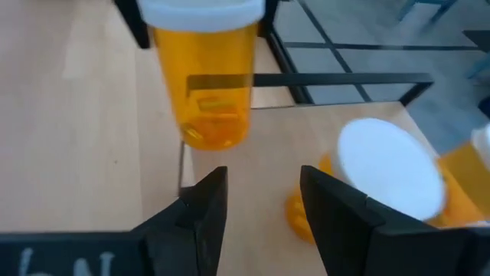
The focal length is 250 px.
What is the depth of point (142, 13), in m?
0.094
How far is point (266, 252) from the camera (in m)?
0.131
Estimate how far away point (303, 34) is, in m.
2.095
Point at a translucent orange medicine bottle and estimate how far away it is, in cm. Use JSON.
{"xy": [204, 29], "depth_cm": 8.8}
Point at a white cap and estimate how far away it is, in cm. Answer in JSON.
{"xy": [179, 15], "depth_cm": 8.5}
